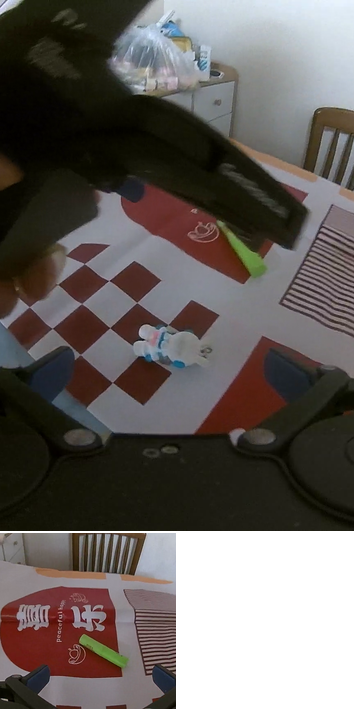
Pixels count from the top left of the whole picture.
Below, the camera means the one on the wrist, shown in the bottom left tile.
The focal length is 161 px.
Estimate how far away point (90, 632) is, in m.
0.275
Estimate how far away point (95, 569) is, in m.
1.045
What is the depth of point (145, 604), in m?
0.334
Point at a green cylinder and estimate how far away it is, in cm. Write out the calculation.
Position in the image: (103, 651)
Edge pixels: (80, 638), (126, 664)
Size in pixels = √((126 - 80)² + (664 - 638)²) = 53 px
Actual size ≈ 8.2 cm
Distance from the camera = focal length × actual size / size in pixels = 161 × 8.2 / 53 = 24.9 cm
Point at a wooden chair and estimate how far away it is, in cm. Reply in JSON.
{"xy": [108, 548], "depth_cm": 96.1}
